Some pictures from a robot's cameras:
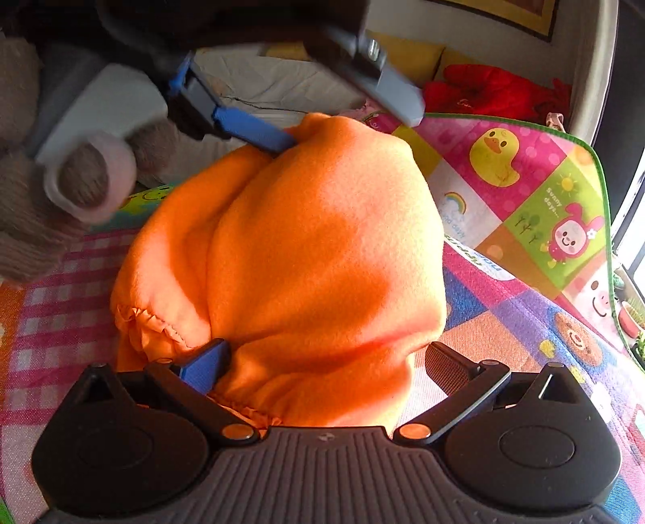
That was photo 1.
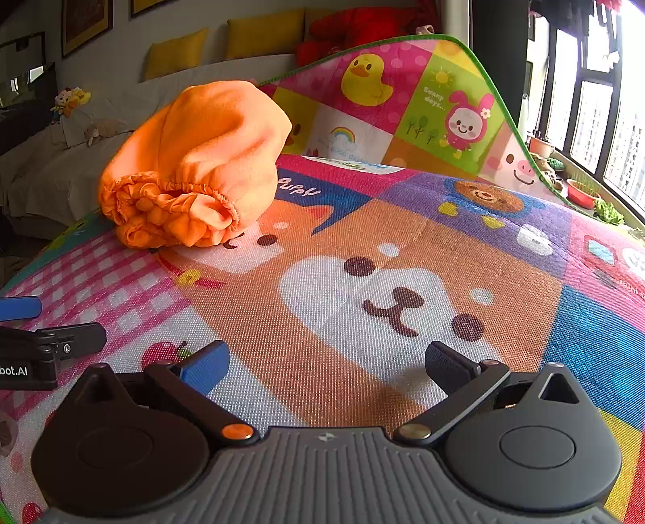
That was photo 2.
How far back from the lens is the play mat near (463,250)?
The play mat near (463,250) sits 22.7 centimetres from the camera.

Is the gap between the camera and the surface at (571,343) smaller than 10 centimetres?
no

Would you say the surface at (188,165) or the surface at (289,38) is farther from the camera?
Of the surface at (188,165) and the surface at (289,38), the more remote from the camera is the surface at (289,38).

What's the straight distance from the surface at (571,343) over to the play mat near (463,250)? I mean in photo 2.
The direct distance between the surface at (571,343) and the play mat near (463,250) works out to 11.5 centimetres.

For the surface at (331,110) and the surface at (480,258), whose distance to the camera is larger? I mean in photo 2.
Of the surface at (331,110) and the surface at (480,258), the one with the larger depth is the surface at (331,110).

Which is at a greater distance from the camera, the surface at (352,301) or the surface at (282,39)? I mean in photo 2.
From the camera's viewpoint, the farther of the surface at (352,301) and the surface at (282,39) is the surface at (282,39).

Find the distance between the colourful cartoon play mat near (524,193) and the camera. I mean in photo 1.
The colourful cartoon play mat near (524,193) is at a depth of 47.0 centimetres.

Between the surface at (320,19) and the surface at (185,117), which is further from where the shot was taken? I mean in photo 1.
Between the surface at (185,117) and the surface at (320,19), the one lying at greater depth is the surface at (185,117).

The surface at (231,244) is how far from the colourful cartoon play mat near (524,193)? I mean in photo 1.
The surface at (231,244) lies at a distance from the colourful cartoon play mat near (524,193) of about 55.3 centimetres.

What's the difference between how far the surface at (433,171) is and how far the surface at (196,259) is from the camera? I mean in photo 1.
The camera's distance to the surface at (433,171) is greater than its distance to the surface at (196,259) by 46.1 centimetres.

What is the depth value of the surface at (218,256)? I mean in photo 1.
The camera sees the surface at (218,256) at a depth of 13.9 centimetres.

